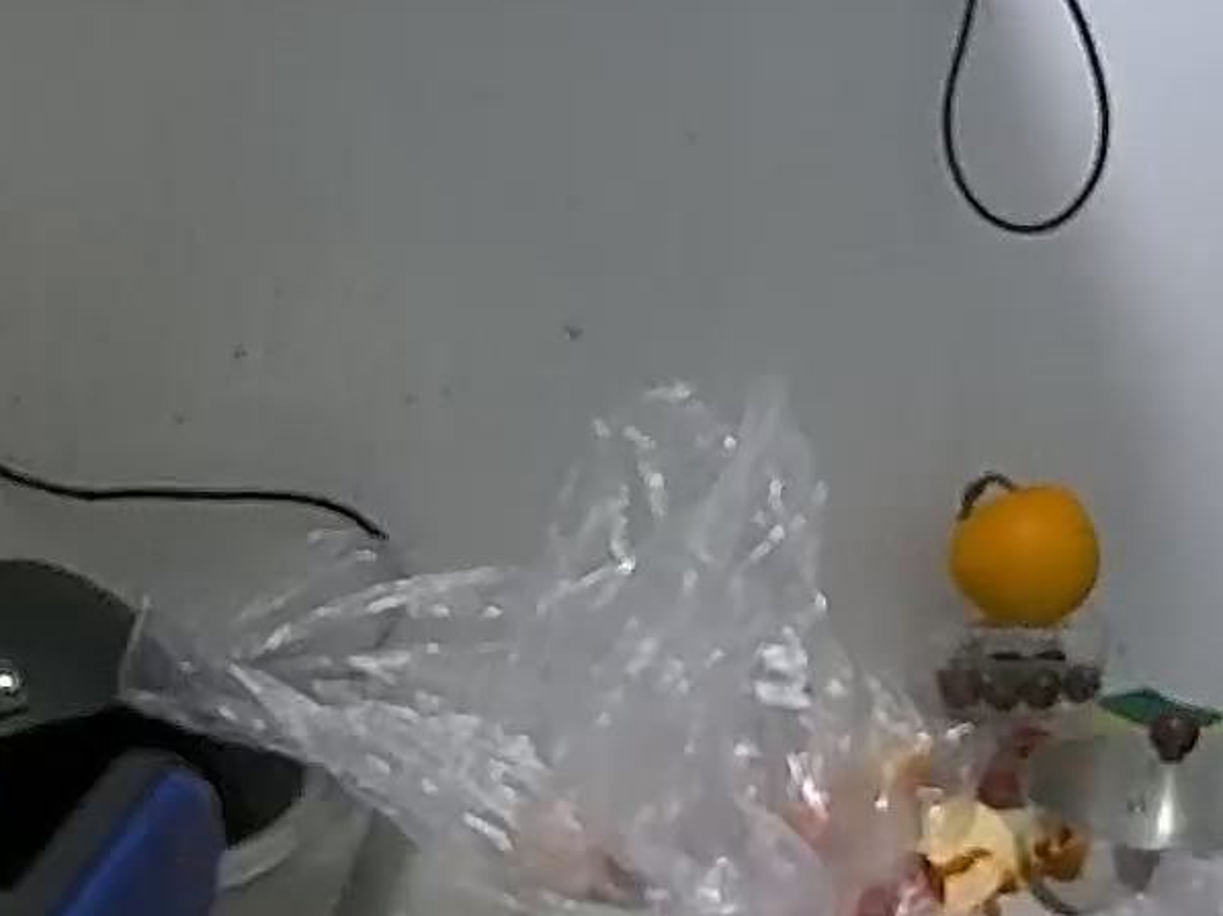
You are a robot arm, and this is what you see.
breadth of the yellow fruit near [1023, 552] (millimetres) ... 95
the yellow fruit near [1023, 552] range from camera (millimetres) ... 767
